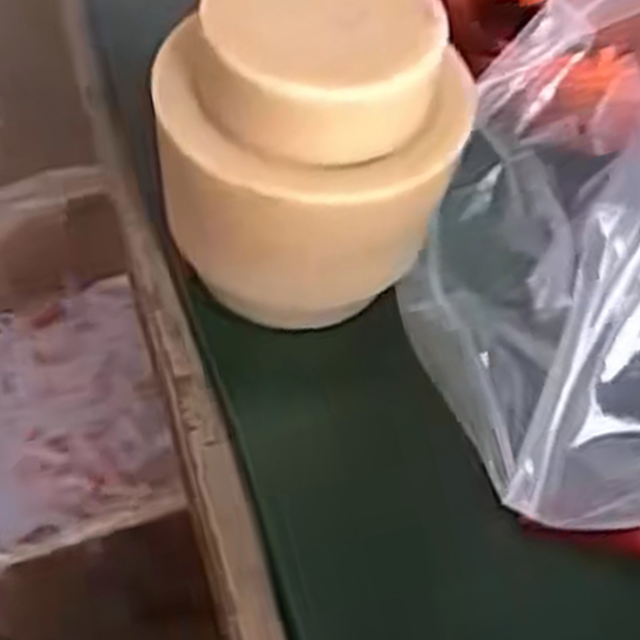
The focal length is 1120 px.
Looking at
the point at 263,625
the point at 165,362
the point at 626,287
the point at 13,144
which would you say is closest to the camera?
the point at 626,287

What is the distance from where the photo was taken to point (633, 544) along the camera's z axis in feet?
1.346

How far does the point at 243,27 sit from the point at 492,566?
0.811 feet

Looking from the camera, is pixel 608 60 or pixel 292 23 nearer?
pixel 292 23

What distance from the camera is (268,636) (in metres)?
0.390

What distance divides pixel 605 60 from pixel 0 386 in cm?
81.0

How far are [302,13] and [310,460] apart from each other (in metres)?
0.198

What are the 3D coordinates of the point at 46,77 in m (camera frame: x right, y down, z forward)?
(-0.421, -0.374, 1.690)

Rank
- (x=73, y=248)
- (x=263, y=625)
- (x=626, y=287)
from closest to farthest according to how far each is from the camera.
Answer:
(x=626, y=287) → (x=263, y=625) → (x=73, y=248)

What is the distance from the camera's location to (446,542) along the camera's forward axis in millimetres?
489

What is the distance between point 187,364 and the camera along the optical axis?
44.9 cm

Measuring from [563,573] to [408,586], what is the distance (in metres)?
0.065

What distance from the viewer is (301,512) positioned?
500 millimetres

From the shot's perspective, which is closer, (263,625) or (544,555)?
(263,625)

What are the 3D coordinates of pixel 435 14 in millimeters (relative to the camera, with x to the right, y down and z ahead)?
(40, -105, 388)

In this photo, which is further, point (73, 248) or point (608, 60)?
point (73, 248)

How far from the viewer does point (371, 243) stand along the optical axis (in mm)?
408

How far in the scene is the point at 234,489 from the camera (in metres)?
0.419

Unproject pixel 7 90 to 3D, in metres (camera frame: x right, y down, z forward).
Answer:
(-0.481, -0.355, 1.686)

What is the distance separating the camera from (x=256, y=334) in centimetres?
46.7

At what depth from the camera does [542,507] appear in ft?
1.093

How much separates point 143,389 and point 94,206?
20.2 cm

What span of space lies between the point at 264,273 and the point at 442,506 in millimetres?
139
